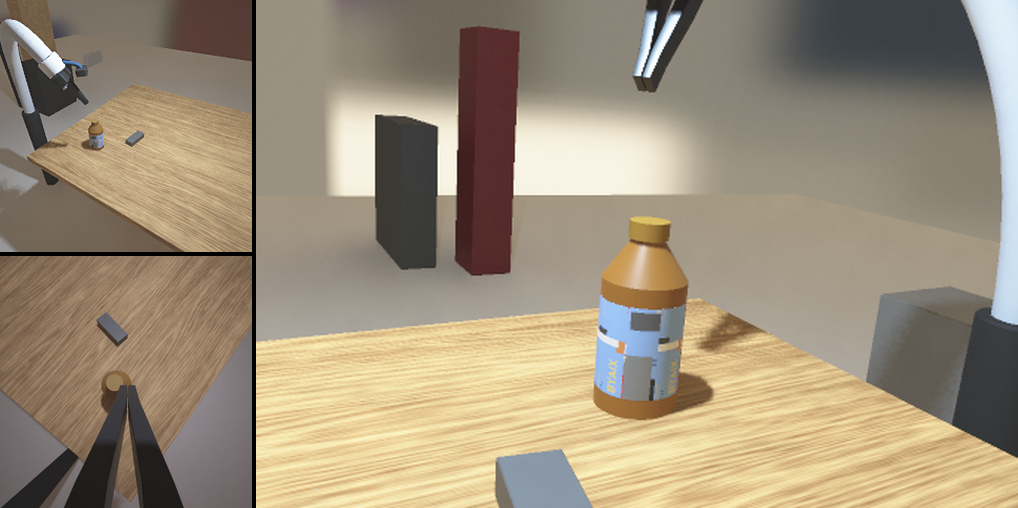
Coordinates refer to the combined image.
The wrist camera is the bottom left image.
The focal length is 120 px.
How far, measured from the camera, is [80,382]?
13.80 inches

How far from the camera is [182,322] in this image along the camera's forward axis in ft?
1.229

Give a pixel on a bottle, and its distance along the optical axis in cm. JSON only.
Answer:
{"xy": [115, 383], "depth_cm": 20.7}

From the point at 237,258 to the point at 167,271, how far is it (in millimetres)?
266

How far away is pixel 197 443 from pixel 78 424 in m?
0.960

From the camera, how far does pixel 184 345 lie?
1.198 feet

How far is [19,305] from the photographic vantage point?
38.1cm

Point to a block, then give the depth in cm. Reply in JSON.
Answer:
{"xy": [112, 328], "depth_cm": 34.5}

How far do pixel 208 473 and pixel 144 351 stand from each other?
1.094 metres

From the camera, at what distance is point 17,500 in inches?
14.56

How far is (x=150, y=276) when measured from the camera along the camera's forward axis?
1.298ft

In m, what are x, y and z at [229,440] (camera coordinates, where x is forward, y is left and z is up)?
(0.899, -0.819, -0.453)

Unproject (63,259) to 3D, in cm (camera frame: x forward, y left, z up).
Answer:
(40.3, 21.3, 42.1)

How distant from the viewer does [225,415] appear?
36.29 inches

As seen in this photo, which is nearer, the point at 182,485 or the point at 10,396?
the point at 10,396

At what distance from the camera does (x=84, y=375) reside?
0.353 meters

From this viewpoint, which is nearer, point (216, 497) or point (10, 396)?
point (10, 396)

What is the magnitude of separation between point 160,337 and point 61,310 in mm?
327
